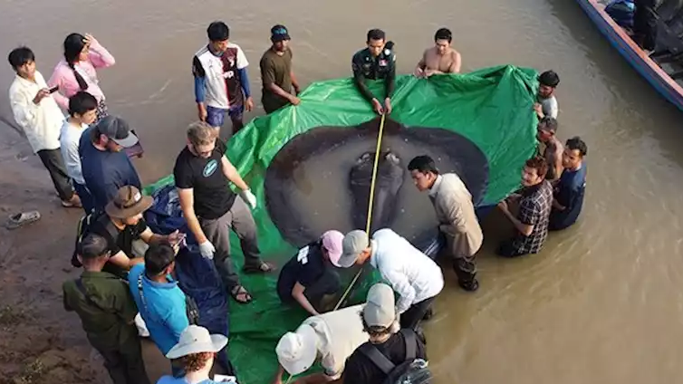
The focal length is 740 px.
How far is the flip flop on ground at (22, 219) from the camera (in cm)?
666.8
